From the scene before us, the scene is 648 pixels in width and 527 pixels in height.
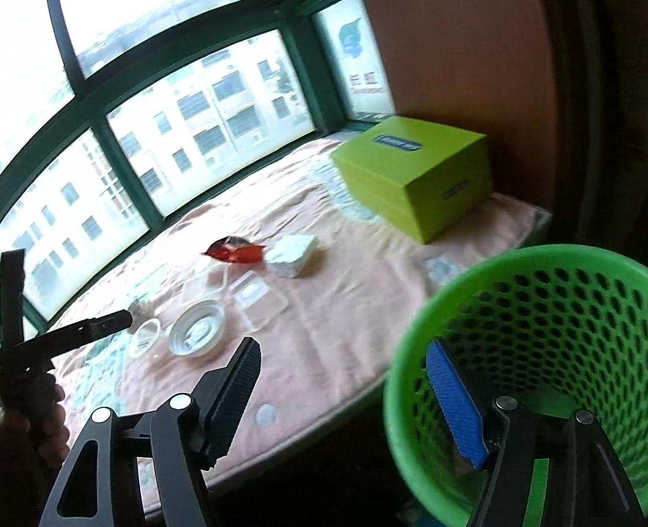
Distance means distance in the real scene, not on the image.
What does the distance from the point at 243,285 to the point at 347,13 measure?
3.255 ft

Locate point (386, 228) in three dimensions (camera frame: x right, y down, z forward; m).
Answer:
(0.085, -0.049, 0.395)

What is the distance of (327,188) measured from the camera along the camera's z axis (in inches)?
21.96

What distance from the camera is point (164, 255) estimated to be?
631mm

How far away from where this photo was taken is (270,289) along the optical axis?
385 mm

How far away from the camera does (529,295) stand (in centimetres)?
25.0

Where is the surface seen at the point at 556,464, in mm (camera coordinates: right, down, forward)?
(62, 55, 47)

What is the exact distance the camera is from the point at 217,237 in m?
0.582

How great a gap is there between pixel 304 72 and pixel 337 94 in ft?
0.423

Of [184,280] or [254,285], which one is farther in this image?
[184,280]

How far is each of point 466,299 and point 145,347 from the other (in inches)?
15.97

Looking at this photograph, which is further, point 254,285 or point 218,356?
point 254,285

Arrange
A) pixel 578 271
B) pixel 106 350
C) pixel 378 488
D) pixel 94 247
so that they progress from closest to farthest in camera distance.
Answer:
pixel 578 271 → pixel 378 488 → pixel 106 350 → pixel 94 247

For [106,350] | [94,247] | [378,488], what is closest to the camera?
[378,488]

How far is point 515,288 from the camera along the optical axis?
0.251 m

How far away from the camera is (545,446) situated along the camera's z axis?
0.170 ft

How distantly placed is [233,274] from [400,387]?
32.8 centimetres

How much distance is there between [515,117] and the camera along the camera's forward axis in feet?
0.869

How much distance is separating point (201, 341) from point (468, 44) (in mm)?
505

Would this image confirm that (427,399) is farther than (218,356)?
No

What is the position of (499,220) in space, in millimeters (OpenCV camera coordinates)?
(214, -54, 314)

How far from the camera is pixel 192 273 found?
508 millimetres

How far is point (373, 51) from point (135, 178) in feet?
2.854
